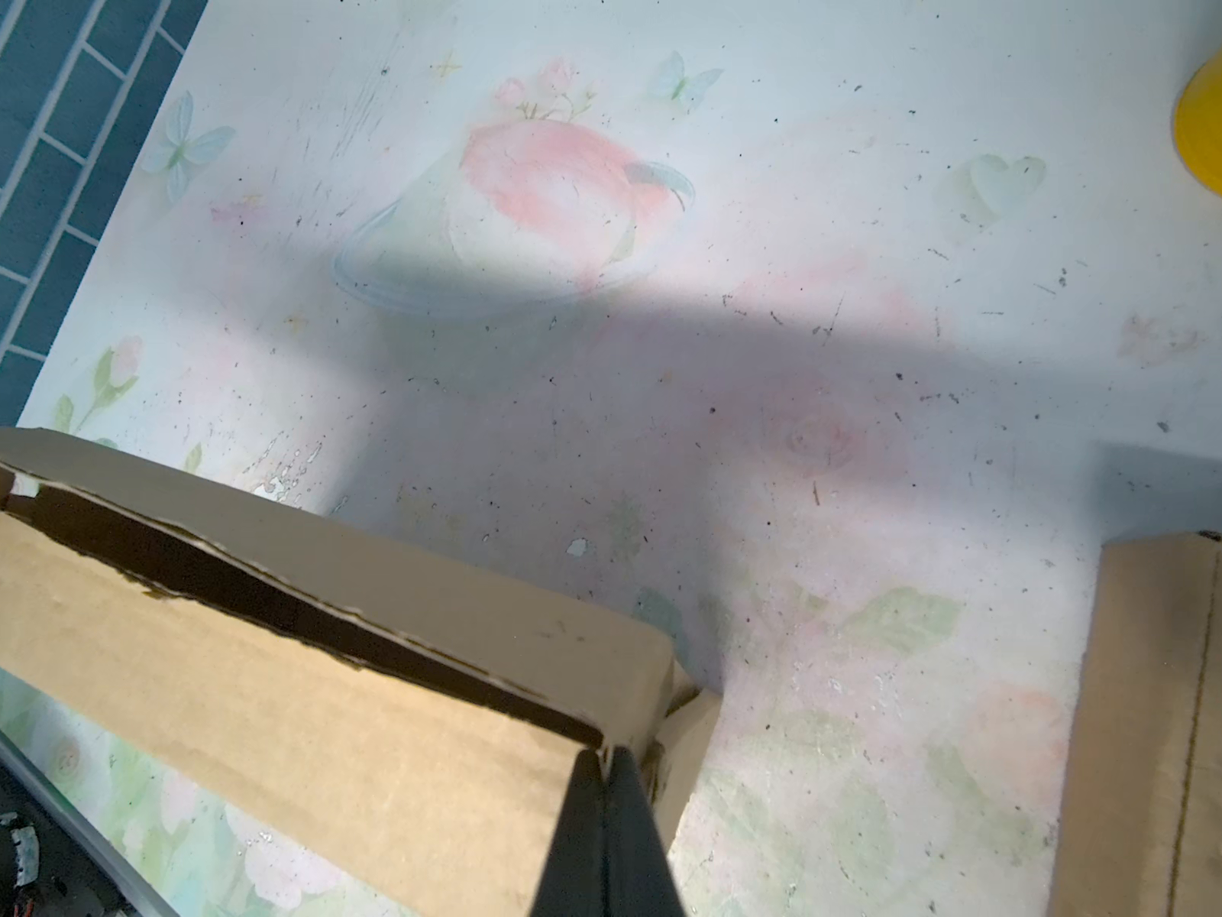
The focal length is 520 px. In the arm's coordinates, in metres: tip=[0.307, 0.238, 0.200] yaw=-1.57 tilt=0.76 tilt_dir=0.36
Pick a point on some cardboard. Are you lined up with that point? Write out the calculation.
Cardboard: pixel (1189, 819)
Where the gripper would land if lowered straight down: (709, 670)
Offset right in the image ~ 0.159 m
Offset up in the image ~ -0.035 m
Image right, in the arm's axes = (cos(yaw), sin(yaw)) = (cos(-1.57), sin(-1.57)) = (0.001, -1.000)
Image up, in the arm's axes = (-sin(yaw), cos(yaw)) = (1.000, 0.001)
Move = offset right * image right + offset up * image up = 0.159 * (0.001, -1.000) + (-0.035) * (1.000, 0.001) = (-0.035, -0.159) m
Target = tip + move = (0.307, 0.238) + (-0.035, -0.159) = (0.272, 0.079) m
Length of the move = sqrt((-0.035)**2 + (-0.159)**2) = 0.163 m
Lined up (within 0.02 m)? 0.163 >= 0.02, so no
